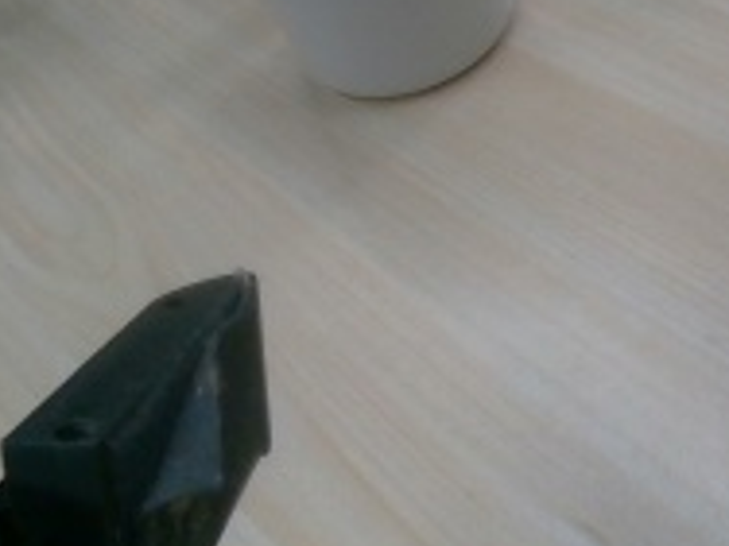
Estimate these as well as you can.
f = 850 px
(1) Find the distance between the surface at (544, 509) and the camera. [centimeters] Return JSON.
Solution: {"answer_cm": 16.2}
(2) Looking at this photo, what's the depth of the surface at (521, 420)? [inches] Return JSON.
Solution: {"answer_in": 6.9}
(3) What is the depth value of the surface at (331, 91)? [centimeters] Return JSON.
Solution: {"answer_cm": 26.2}
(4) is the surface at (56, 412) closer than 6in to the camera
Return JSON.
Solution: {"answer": true}
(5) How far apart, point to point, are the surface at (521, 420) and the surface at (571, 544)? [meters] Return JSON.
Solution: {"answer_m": 0.028}
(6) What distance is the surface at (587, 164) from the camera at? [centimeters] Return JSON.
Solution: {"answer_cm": 21.0}
